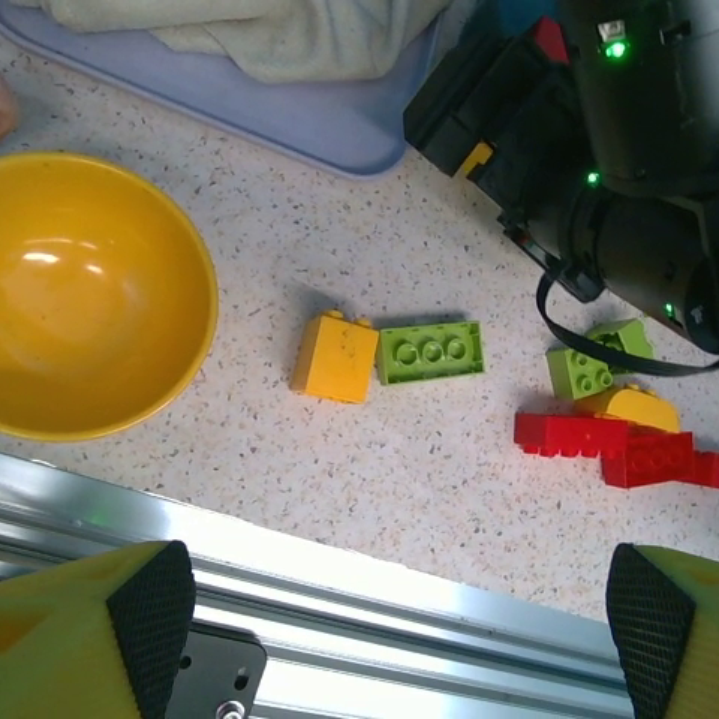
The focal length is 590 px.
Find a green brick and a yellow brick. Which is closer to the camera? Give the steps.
Green brick: pixel (430, 352), depth ≈ 33.7 cm
Yellow brick: pixel (333, 357), depth ≈ 28.9 cm
Depths: 28.9 < 33.7
Closer: yellow brick
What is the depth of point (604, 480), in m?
0.39
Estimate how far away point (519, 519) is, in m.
0.36
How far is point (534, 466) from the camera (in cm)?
37.1
